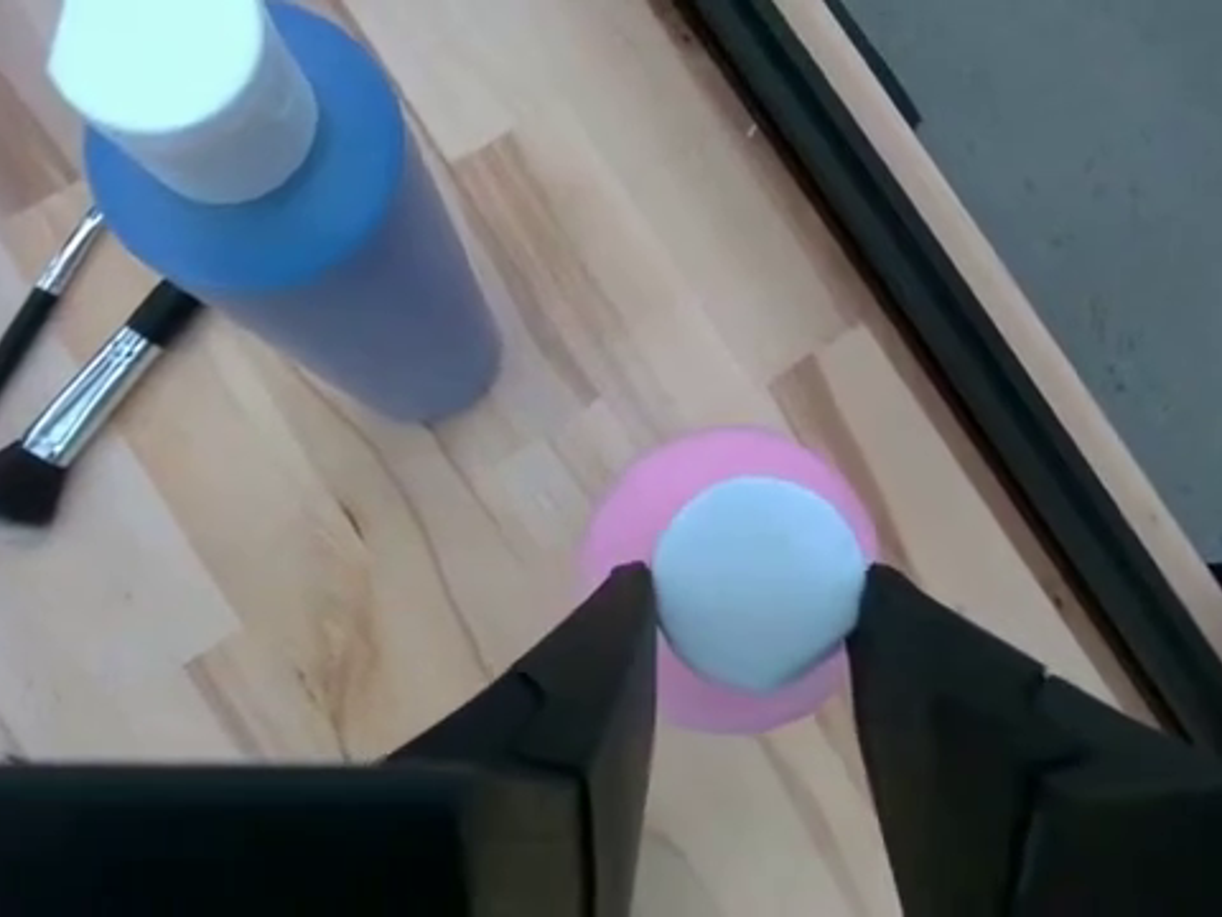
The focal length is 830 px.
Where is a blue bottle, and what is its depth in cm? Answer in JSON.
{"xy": [268, 194], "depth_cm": 12.4}
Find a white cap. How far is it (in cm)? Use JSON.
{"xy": [176, 75], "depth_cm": 10.4}
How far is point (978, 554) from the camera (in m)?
0.271
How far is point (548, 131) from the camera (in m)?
0.274
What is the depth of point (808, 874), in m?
0.257
